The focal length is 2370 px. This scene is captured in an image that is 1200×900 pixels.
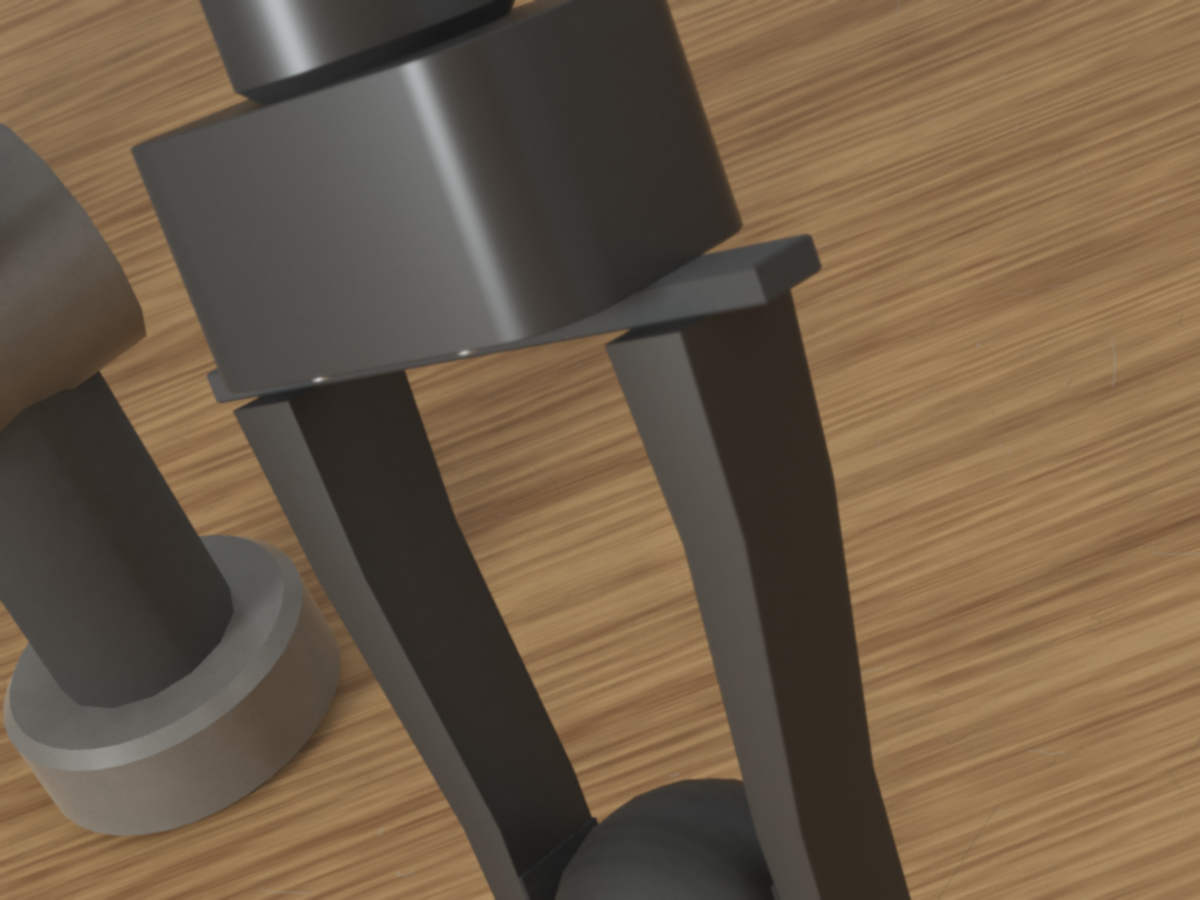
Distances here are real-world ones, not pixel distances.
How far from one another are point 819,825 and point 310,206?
0.408 feet

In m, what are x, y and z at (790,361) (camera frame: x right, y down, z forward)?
(0.029, -0.013, 0.359)

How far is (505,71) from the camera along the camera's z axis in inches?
13.12

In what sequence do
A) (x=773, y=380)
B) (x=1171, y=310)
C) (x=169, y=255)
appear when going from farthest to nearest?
1. (x=169, y=255)
2. (x=1171, y=310)
3. (x=773, y=380)

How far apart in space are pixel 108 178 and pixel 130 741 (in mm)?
423

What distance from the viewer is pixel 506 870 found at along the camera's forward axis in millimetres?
418

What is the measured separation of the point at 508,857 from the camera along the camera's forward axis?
41.7 centimetres

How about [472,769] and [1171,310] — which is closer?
[472,769]

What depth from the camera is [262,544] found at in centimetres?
69.7

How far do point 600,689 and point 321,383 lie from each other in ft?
0.856

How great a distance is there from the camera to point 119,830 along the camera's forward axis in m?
0.664

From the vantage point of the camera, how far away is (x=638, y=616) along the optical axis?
0.666 metres

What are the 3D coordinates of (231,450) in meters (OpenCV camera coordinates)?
(-0.126, 0.000, 0.809)

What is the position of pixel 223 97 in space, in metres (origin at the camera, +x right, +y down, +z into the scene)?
(-0.164, -0.154, 1.034)

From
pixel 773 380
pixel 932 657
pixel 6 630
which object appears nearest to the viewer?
pixel 773 380

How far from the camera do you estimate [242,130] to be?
0.360 m

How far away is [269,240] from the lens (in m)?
0.366

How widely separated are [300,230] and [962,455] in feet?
1.131

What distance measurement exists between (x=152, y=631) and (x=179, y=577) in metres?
0.016

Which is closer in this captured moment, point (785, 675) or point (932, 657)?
point (785, 675)

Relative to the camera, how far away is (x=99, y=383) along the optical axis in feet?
2.068
